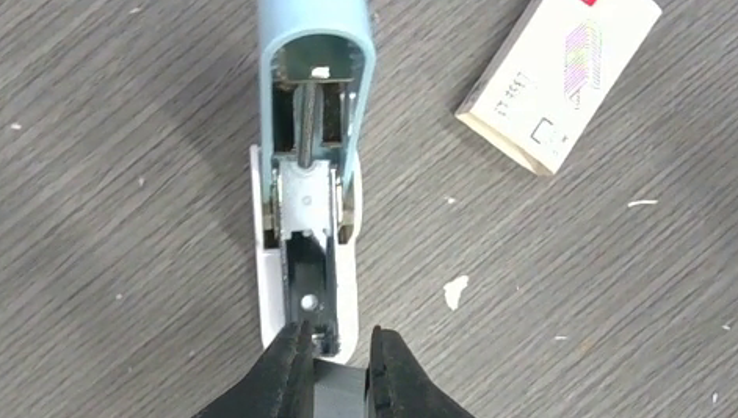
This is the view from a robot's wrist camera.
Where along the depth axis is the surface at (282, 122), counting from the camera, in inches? 5.9 in
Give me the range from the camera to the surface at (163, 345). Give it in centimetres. 18.8 cm
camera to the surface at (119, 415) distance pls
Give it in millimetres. 187 mm
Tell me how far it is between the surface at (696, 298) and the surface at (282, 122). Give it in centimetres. 14.8 cm
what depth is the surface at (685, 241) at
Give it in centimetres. 21.5 cm
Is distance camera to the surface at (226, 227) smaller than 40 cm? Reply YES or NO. YES
